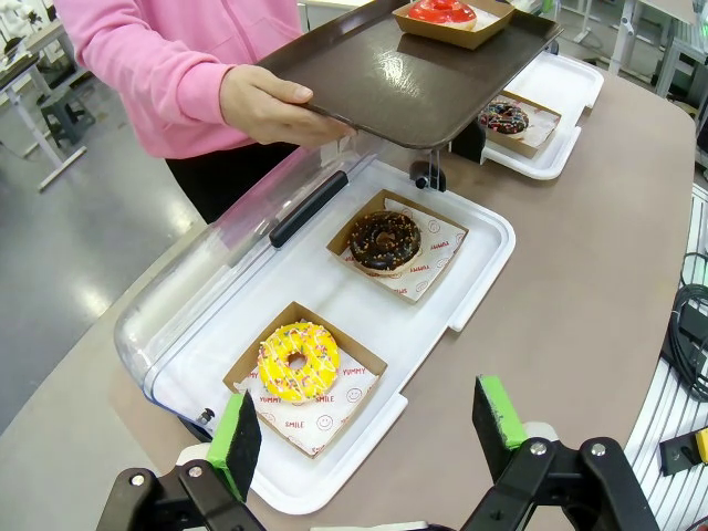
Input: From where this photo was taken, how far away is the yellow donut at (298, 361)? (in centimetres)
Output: 44 centimetres.
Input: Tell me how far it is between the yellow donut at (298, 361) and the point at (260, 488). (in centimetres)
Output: 15 centimetres.
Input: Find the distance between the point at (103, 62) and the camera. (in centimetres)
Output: 43 centimetres.
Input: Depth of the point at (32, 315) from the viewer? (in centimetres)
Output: 162 centimetres.
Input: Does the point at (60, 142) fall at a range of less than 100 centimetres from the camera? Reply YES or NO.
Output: NO.
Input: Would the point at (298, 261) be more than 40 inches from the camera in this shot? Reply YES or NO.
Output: NO.
